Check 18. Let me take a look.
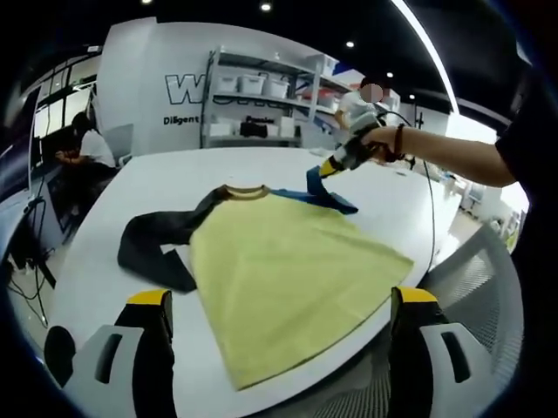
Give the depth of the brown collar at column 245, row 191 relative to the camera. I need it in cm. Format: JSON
{"answer_cm": 50.3}
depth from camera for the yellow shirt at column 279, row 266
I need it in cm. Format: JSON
{"answer_cm": 28.0}
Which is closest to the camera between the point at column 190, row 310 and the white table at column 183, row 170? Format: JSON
{"answer": "point at column 190, row 310"}
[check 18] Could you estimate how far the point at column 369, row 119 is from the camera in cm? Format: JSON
{"answer_cm": 31.4}
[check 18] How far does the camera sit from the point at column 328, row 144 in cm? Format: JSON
{"answer_cm": 168.9}
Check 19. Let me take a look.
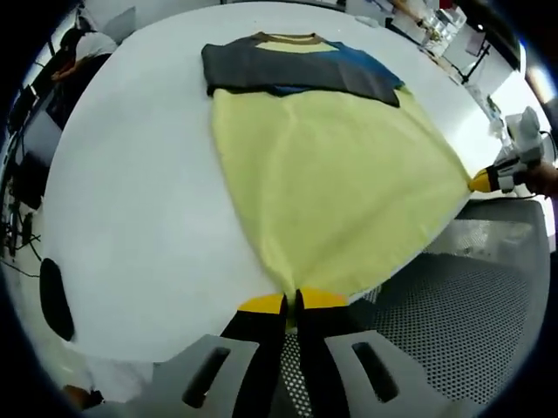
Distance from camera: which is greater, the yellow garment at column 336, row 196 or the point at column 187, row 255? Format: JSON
{"answer": "yellow garment at column 336, row 196"}
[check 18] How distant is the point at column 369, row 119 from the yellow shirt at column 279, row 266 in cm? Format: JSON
{"answer_cm": 32.6}
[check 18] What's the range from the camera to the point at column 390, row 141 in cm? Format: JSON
{"answer_cm": 29.6}
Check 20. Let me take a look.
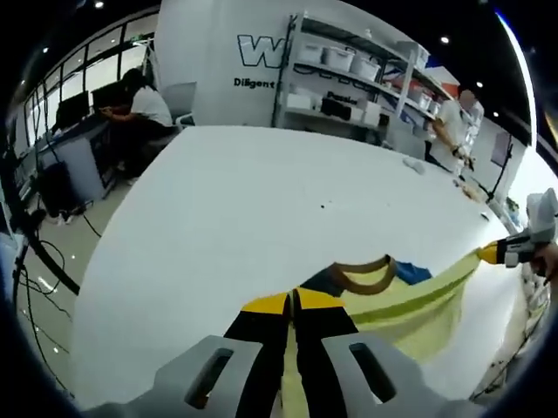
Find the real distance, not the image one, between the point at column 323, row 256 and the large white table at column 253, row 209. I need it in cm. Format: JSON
{"answer_cm": 16.6}
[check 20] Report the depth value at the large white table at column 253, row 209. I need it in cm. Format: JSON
{"answer_cm": 37.3}
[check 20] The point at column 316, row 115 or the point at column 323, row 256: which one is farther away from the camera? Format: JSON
{"answer": "point at column 316, row 115"}
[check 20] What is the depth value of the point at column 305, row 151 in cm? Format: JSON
{"answer_cm": 66.6}
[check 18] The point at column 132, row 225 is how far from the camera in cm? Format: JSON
{"answer_cm": 24.0}
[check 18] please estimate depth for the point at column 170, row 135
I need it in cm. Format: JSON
{"answer_cm": 211.0}
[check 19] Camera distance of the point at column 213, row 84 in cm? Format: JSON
{"answer_cm": 16.7}
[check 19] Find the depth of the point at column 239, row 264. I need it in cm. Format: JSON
{"answer_cm": 12.3}
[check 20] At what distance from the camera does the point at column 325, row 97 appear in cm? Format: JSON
{"answer_cm": 216.1}
